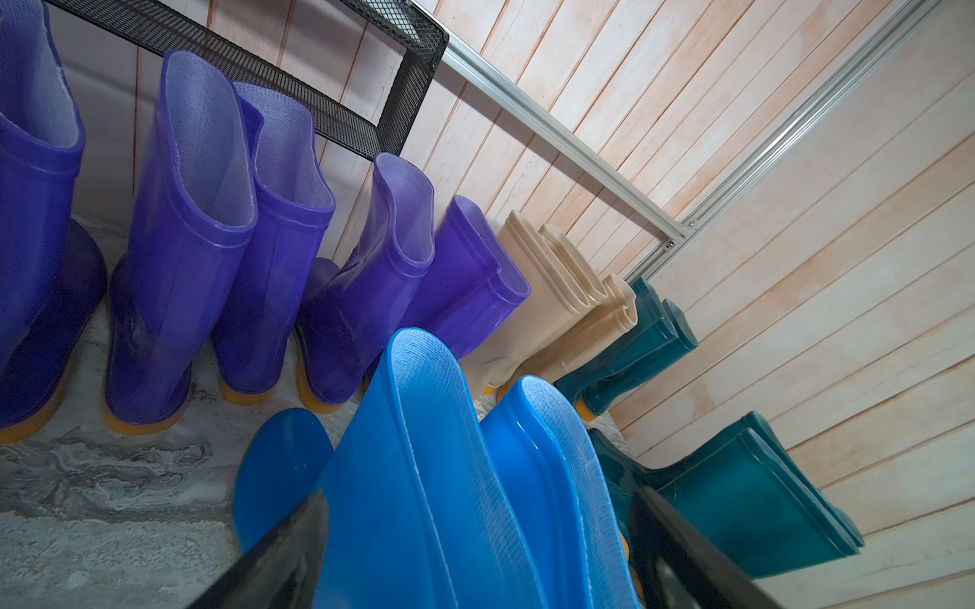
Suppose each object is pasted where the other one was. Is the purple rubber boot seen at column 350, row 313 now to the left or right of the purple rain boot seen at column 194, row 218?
left

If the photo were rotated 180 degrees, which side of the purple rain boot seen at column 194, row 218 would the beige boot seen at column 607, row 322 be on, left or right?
left

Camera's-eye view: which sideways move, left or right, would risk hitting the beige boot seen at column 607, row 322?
right

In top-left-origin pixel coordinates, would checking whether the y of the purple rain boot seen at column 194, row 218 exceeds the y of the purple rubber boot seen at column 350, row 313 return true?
no

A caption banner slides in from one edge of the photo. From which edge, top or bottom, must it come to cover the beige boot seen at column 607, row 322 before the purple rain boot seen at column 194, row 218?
bottom

